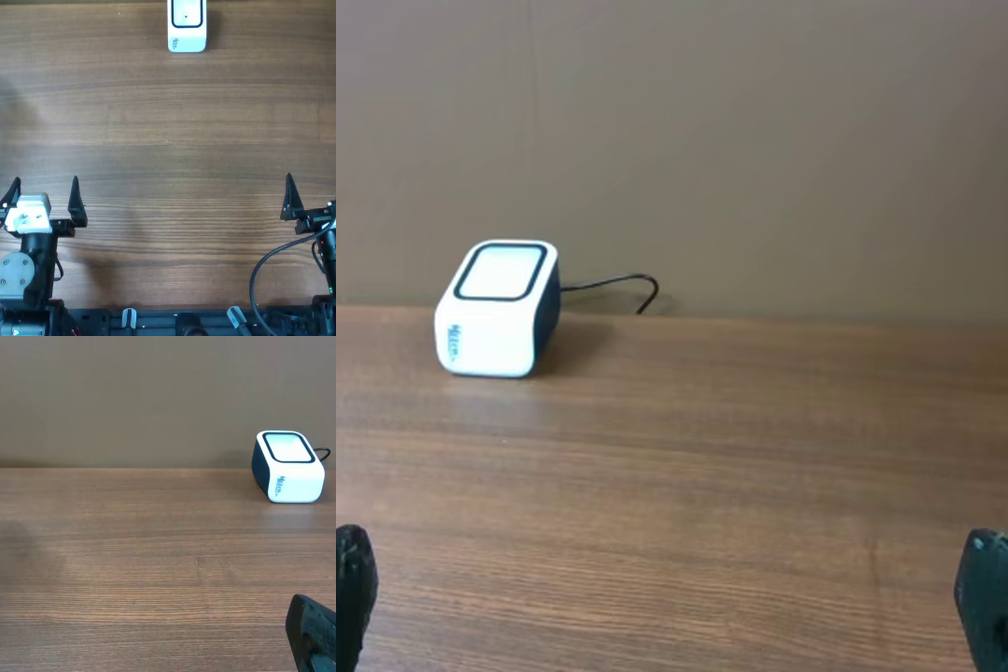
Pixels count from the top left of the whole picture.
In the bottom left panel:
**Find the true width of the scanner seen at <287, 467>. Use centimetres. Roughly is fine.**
12 cm

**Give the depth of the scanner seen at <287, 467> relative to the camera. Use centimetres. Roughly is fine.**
48 cm

